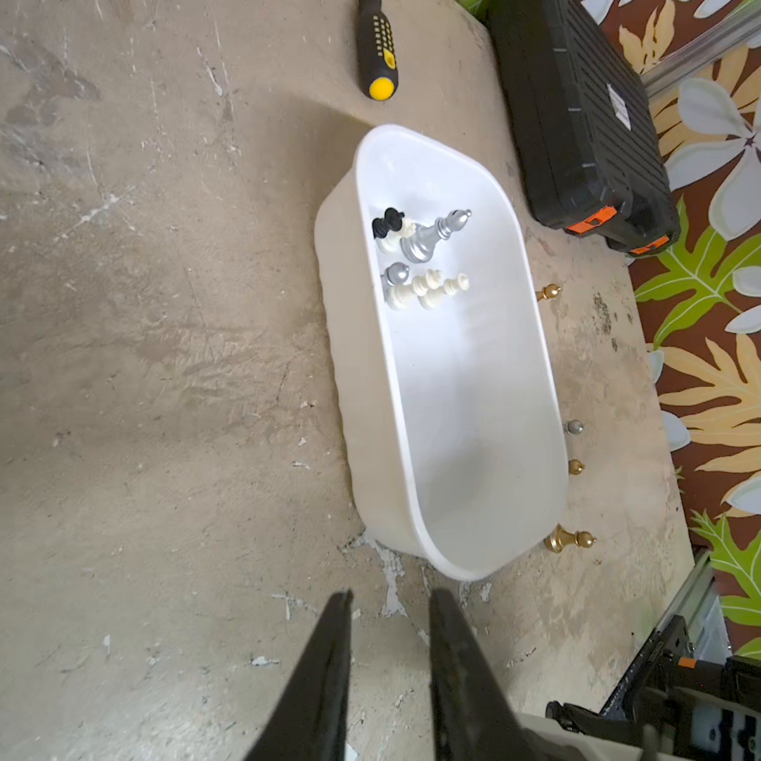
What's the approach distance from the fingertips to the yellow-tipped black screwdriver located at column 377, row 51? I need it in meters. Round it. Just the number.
0.32
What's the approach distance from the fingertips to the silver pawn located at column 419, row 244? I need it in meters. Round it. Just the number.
0.26
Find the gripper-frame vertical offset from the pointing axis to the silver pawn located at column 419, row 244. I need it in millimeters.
24 up
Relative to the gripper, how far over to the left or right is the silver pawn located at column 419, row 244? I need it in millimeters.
18 right
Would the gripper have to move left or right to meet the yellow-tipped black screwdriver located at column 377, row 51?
left
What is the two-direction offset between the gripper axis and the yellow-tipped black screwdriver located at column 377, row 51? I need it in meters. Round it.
0.01 left / 0.15 up
